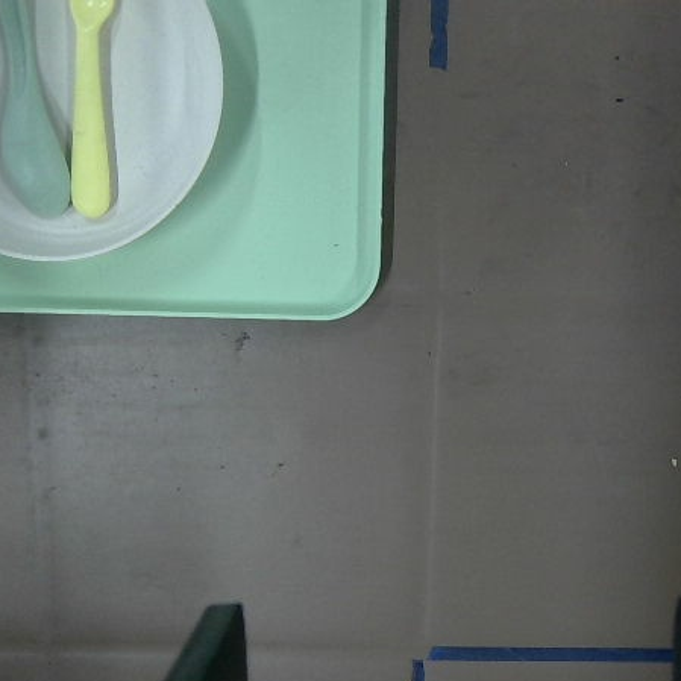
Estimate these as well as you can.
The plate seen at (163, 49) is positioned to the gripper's left.
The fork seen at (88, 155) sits 35.9 cm from the gripper's fingertips.
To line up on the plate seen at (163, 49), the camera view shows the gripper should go up.
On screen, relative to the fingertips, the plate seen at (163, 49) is higher.
